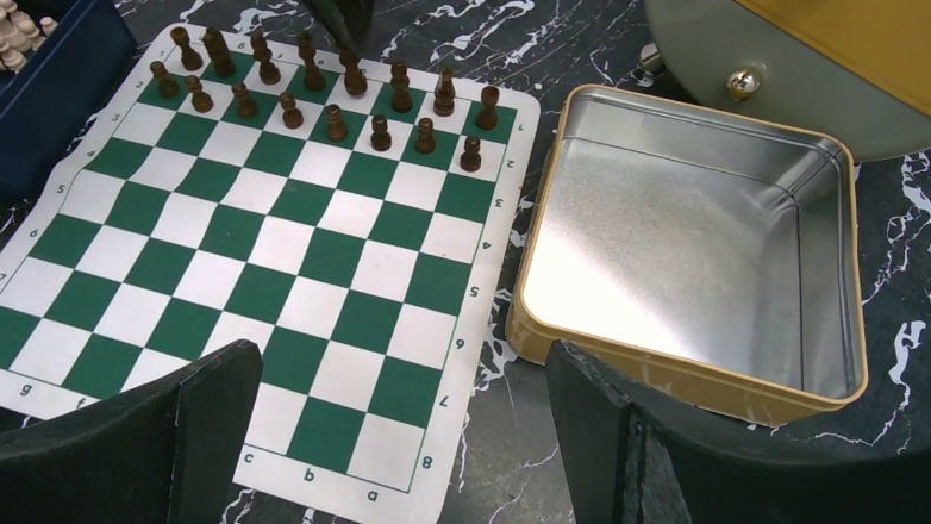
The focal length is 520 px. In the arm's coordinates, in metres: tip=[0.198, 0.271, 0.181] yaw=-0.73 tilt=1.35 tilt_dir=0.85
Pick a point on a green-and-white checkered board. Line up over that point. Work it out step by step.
Green-and-white checkered board: at (220, 229)
Spot straight below the gripper: (419, 453)
Gap right in the picture ≈ -0.138 m
Gap up in the picture ≈ 0.151 m
Picture right, in the arm's axes = (cos(yaw), sin(yaw)) = (cos(-0.73), sin(-0.73)) = (0.745, -0.667)
Picture up, in the arm's axes = (-sin(yaw), cos(yaw)) = (0.667, 0.745)
Move = gap right × picture right + gap up × picture up = -0.138 × (0.745, -0.667) + 0.151 × (0.667, 0.745) = (-0.002, 0.205) m
Target = tip + move = (0.198, 0.271) + (-0.002, 0.205) = (0.196, 0.476) m
Length of the move = √((-0.002)² + 0.205²) = 0.205 m
Already lined up (within 0.02 m)? 0.205 ≥ 0.02, so no
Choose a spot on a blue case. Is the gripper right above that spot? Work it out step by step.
Blue case: at (4, 118)
Spot straight below the gripper: (419, 453)
Gap right in the picture ≈ -0.274 m
Gap up in the picture ≈ 0.206 m
Picture right, in the arm's axes = (cos(yaw), sin(yaw)) = (cos(-0.73), sin(-0.73)) = (0.745, -0.667)
Picture up, in the arm's axes = (-sin(yaw), cos(yaw)) = (0.667, 0.745)
Move = gap right × picture right + gap up × picture up = -0.274 × (0.745, -0.667) + 0.206 × (0.667, 0.745) = (-0.067, 0.336) m
Target = tip + move = (0.198, 0.271) + (-0.067, 0.336) = (0.131, 0.607) m
Length of the move = √((-0.067)² + 0.336²) = 0.343 m
Lined up (within 0.02 m)? 0.343 ≥ 0.02, so no
